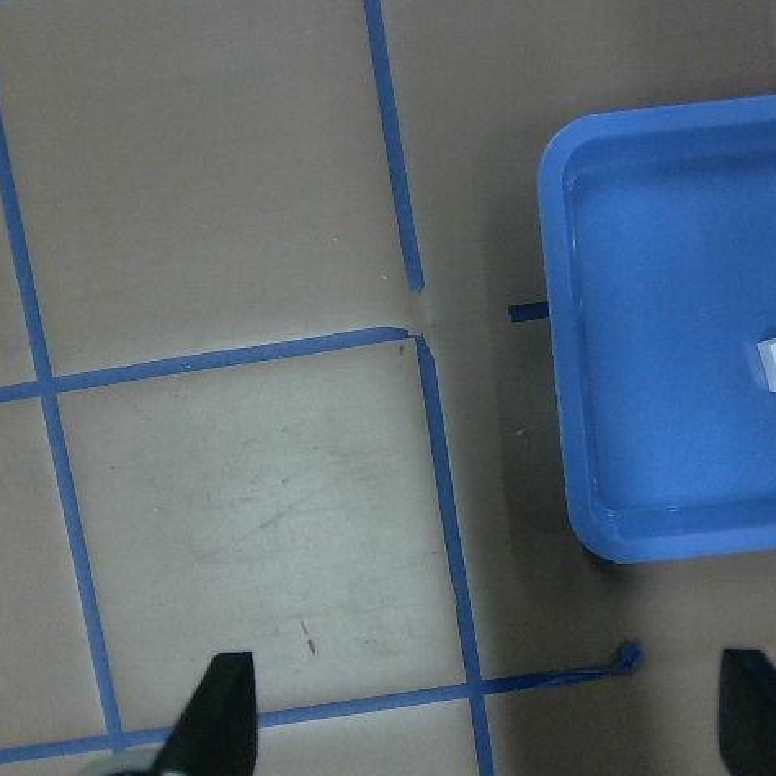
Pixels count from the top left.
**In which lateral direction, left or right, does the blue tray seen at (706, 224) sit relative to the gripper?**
Right

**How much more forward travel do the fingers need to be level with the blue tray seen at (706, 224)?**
Approx. 32.4 centimetres

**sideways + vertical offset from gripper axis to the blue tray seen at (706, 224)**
Right 15.8 centimetres; up 12.5 centimetres

